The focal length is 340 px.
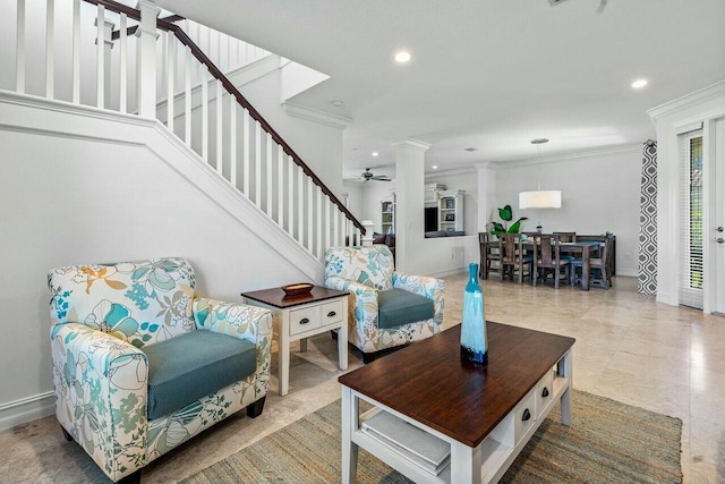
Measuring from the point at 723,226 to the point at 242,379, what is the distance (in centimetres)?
500

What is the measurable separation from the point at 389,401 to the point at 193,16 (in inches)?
106

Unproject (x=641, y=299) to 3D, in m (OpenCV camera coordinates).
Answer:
(3.79, 0.78, 4.62)

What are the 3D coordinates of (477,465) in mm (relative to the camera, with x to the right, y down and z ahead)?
(342, 664, 1013)

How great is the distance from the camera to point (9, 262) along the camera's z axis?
1817mm

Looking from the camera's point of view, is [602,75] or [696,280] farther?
[696,280]

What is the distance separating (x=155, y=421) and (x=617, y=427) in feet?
7.29

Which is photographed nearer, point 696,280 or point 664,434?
point 664,434

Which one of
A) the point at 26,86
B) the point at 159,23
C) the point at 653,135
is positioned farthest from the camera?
the point at 653,135

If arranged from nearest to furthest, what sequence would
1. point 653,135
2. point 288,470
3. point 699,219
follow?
point 288,470 → point 699,219 → point 653,135

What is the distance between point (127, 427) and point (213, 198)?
1.60m

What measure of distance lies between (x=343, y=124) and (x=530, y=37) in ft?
7.86

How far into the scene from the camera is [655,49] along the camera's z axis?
277 centimetres

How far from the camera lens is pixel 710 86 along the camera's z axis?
3557 millimetres

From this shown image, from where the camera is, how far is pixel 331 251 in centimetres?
321

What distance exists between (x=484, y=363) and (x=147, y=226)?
2.20 metres

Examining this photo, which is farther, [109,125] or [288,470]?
[109,125]

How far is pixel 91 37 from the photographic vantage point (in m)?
3.24

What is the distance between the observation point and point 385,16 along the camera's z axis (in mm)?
2293

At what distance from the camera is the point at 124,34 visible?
7.04 ft

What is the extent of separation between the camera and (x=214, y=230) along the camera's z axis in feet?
8.36

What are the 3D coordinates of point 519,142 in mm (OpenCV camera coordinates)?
(2690, -1709, 5832)

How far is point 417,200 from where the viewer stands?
19.0 ft
